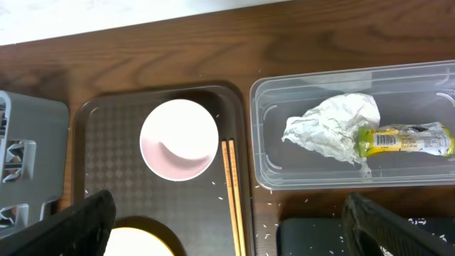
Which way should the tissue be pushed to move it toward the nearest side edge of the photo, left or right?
Right

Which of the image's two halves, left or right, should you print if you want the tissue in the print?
Right

